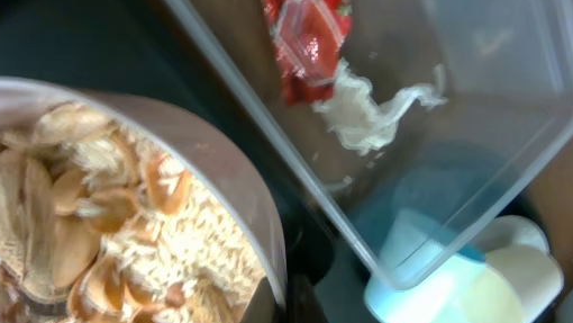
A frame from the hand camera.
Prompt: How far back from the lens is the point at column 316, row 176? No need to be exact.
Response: About 289 mm.

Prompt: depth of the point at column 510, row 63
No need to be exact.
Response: About 261 mm.

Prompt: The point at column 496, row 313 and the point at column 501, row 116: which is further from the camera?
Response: The point at column 496, row 313.

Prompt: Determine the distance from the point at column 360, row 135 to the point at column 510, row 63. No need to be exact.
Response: About 119 mm.

